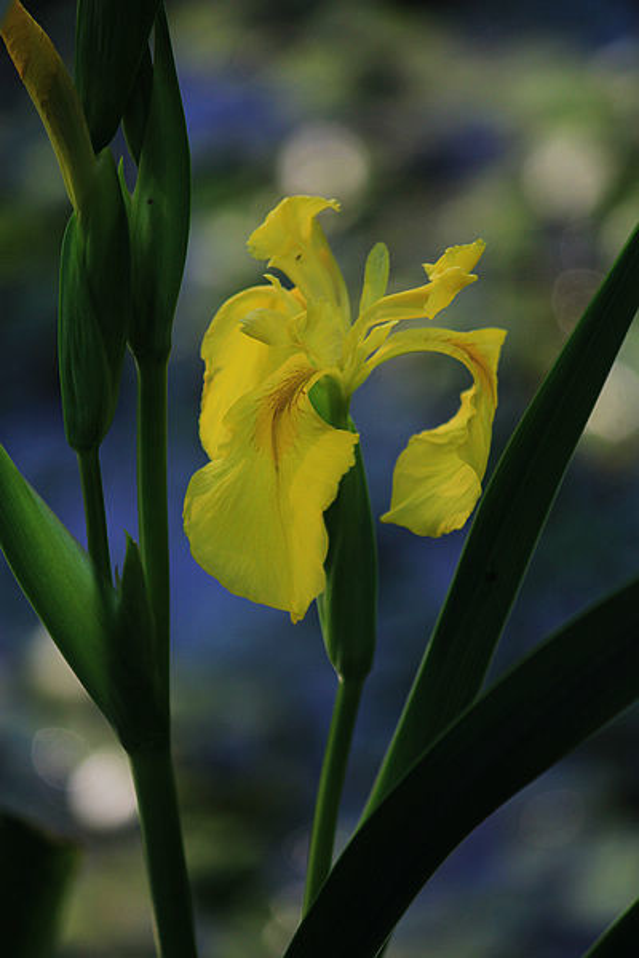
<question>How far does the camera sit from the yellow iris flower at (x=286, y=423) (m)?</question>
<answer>The camera is 0.246 m from the yellow iris flower at (x=286, y=423).</answer>
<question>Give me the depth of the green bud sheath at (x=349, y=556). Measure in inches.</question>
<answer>I'd say 10.3 in.</answer>
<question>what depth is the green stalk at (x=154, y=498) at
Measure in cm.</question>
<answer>Estimated at 24.7 cm.</answer>
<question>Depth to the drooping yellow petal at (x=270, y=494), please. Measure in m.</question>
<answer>Estimated at 0.242 m.</answer>
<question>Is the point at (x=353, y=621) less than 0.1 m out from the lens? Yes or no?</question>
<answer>No</answer>
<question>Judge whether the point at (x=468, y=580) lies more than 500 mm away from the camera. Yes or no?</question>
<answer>No</answer>
